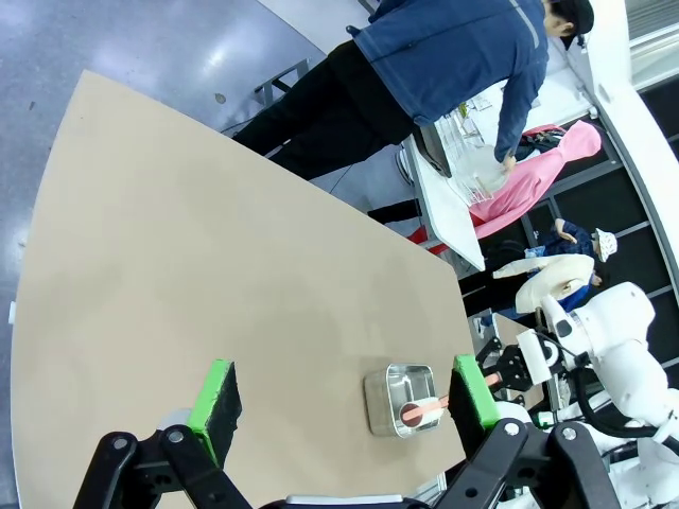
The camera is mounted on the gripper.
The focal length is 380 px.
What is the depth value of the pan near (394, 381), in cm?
about 64.7 cm
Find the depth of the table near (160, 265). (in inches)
about 15.9 in
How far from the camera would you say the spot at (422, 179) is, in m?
about 1.360 m
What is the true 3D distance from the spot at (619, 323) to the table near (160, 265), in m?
about 0.647 m
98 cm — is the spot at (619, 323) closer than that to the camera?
yes
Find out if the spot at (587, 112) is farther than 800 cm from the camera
no
